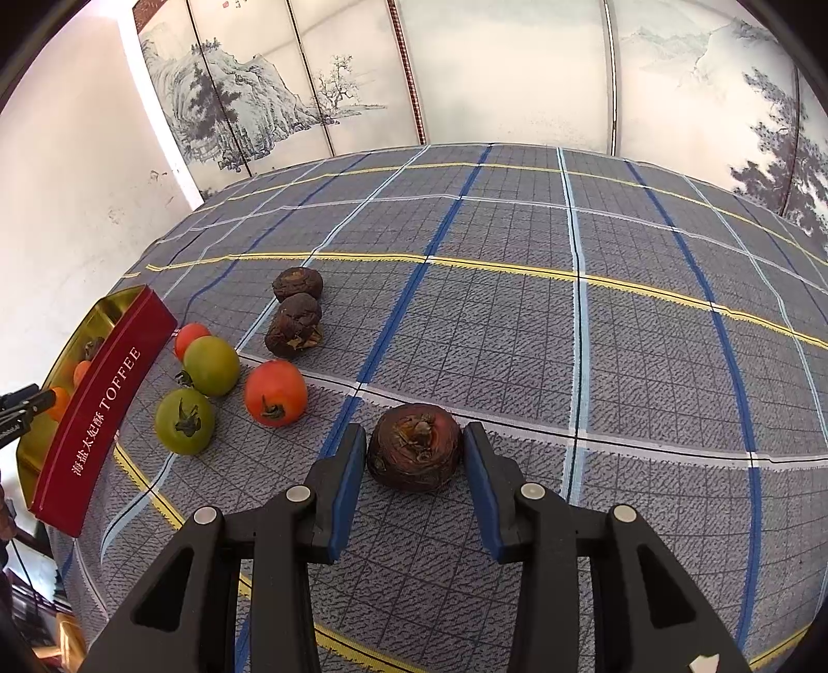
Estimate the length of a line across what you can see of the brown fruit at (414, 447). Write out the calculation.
True span ≈ 3.3 cm
Edge pixels: (406, 491), (424, 403)
Apparent span = √((424 − 406)² + (491 − 403)²) = 90 px
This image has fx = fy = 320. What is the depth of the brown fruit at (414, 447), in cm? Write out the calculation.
Distance = focal length × true span ÷ apparent span = 320 × 3.3 ÷ 90 = 11.7 cm
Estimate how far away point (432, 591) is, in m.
0.09
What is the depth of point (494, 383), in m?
0.14
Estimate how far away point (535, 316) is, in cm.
16.6
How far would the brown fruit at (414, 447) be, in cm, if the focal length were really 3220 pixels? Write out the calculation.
Distance = focal length × true span ÷ apparent span = 3220 × 3.3 ÷ 90 = 118.1 cm
